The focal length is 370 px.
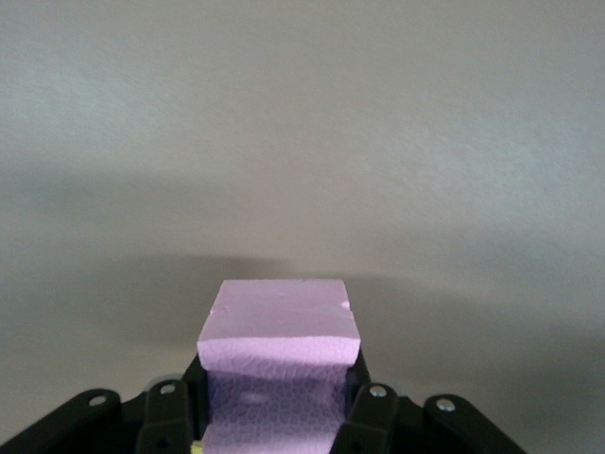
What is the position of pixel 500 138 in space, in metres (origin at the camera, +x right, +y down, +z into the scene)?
(0.135, -0.064, 0.253)

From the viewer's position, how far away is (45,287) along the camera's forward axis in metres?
0.263

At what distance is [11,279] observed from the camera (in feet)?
0.858

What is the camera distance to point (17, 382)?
10.75 inches

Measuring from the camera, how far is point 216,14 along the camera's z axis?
0.780 ft

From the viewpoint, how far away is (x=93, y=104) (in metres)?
0.245

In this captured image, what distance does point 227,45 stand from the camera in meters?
0.241

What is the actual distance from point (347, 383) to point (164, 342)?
188 mm

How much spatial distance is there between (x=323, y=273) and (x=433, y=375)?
116mm

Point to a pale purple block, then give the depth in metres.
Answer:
(279, 326), 0.136 metres

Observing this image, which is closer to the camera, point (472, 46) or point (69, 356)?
point (472, 46)

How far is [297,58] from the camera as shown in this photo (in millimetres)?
242

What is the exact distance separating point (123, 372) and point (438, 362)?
238mm

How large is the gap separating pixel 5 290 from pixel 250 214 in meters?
0.187

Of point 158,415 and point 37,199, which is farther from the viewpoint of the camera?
point 37,199

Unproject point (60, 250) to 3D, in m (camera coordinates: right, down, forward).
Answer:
(-0.174, 0.014, 0.259)

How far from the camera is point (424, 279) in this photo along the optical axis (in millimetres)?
267
